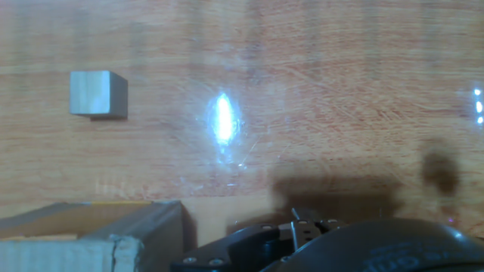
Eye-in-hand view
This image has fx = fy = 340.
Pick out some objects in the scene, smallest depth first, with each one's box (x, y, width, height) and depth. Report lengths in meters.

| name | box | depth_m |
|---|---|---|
| gray cardboard box | [0, 201, 183, 71] | 0.155 |
| silver metal cube | [70, 71, 58, 48] | 0.236 |

